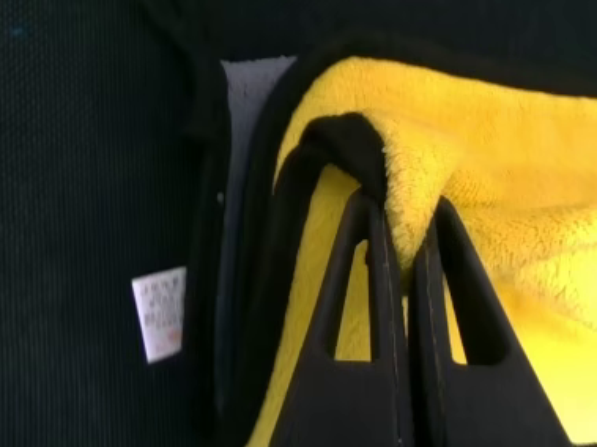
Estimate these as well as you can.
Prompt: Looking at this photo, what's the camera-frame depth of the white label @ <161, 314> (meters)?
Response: 0.156 m

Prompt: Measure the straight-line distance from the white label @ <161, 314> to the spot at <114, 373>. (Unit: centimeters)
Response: 2.1 cm

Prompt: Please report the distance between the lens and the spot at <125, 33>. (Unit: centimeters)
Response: 16.3 cm

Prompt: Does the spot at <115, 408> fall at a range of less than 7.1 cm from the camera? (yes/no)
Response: No

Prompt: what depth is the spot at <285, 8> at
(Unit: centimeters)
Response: 17.8 cm

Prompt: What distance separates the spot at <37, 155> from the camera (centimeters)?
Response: 15.3 cm

